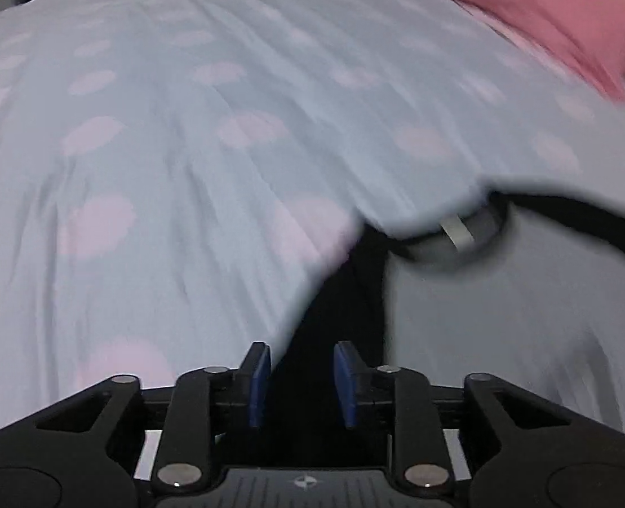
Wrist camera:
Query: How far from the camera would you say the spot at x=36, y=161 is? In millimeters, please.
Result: Looks like 366 millimeters.
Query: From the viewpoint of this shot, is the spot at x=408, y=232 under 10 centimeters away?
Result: nope
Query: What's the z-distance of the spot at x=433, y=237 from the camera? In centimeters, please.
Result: It's about 32.1 centimeters away.
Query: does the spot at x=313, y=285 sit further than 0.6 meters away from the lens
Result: nope
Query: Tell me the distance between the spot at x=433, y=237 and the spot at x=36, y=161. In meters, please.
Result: Best guess: 0.395 meters.
